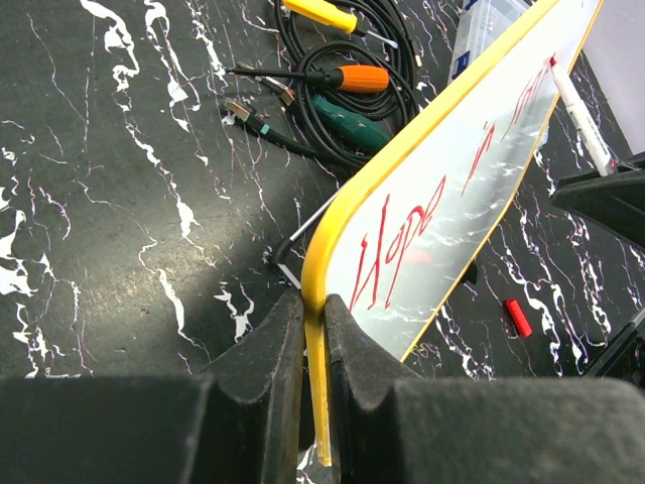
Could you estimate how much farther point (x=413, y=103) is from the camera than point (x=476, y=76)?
About 32.6 cm.

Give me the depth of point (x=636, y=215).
About 28.5 cm.

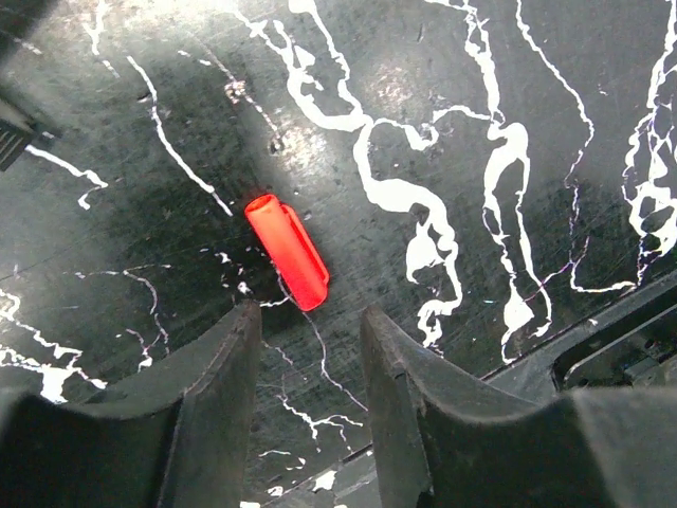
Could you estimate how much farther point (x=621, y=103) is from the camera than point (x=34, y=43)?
About 6.6 cm.

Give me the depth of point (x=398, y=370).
About 8.9 cm.

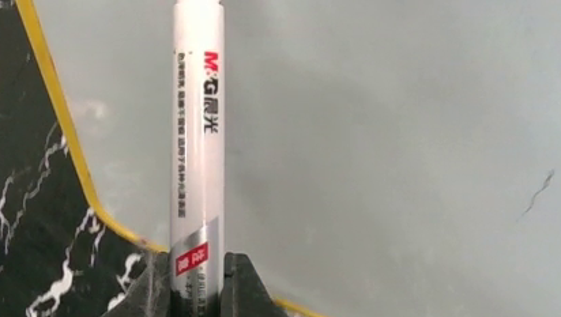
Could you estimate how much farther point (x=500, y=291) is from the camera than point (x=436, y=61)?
About 6.5 cm.

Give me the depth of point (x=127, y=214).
About 27.0 cm.

